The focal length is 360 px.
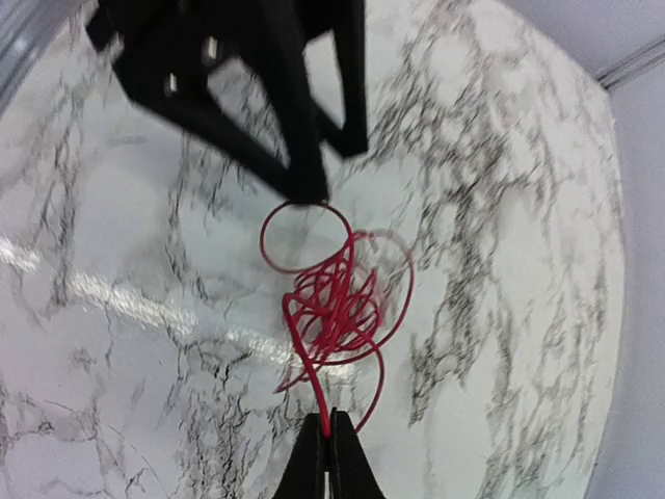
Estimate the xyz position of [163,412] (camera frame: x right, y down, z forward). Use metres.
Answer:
(-0.102, 0.105, 0.197)

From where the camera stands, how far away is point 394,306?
0.257 meters

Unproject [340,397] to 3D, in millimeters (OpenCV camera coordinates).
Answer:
(11, 104, 234)

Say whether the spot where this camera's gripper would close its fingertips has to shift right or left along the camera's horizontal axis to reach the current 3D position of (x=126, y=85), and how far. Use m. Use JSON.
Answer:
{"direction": "left", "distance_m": 0.069}

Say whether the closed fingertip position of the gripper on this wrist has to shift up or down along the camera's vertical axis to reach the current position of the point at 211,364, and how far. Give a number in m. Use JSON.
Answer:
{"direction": "down", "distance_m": 0.023}

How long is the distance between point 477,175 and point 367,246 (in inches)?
5.37

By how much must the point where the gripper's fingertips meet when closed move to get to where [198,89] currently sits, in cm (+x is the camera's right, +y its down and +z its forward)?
(-4.5, -10.7, 1.9)

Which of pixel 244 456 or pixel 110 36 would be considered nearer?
pixel 110 36

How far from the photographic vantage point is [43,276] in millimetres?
186

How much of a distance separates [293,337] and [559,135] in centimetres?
39.7

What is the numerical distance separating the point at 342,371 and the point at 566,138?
39.8cm

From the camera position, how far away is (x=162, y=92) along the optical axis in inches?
4.02

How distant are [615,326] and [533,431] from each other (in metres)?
0.199

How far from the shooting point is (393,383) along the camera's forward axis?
247 mm

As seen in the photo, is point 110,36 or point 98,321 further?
point 98,321

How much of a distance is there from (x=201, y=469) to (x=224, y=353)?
0.273ft

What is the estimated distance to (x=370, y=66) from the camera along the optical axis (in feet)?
0.956

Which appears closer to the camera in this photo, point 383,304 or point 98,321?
point 98,321

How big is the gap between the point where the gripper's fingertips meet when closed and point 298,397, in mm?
141

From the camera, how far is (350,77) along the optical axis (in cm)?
14.3

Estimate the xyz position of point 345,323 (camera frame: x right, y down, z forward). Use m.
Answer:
(0.015, 0.053, 0.242)

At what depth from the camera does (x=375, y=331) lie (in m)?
0.249

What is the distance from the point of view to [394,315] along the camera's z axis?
0.256 metres

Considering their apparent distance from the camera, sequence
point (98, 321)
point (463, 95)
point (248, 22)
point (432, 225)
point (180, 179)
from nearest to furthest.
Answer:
point (248, 22) < point (98, 321) < point (180, 179) < point (432, 225) < point (463, 95)

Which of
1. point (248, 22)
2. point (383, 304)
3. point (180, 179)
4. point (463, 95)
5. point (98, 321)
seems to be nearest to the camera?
point (248, 22)

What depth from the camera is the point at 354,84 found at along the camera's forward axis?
0.475 feet

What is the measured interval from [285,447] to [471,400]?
0.157 metres
